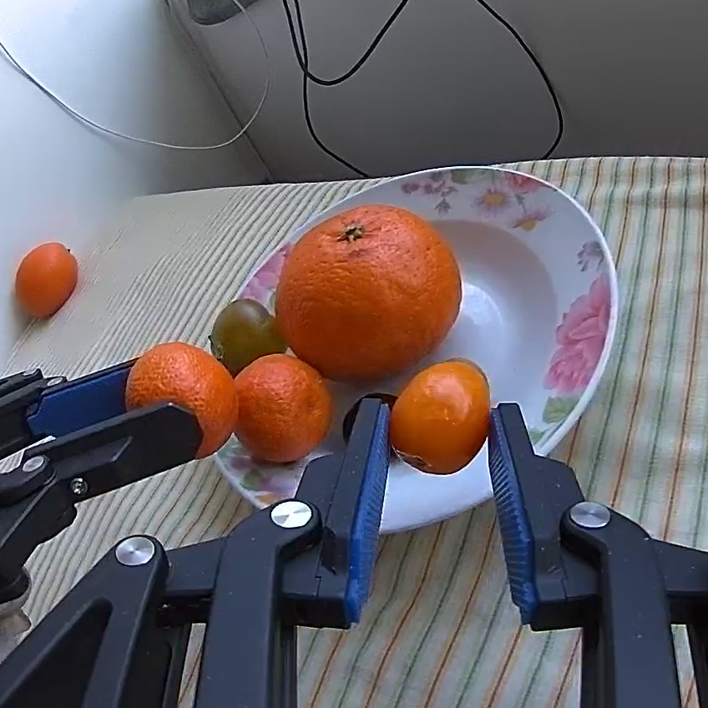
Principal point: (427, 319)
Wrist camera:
where is the small mandarin relative to the camera? answer as x, y, z in centimetres, using x right, y forward, z up.
=> -4.9, 16.4, -4.0
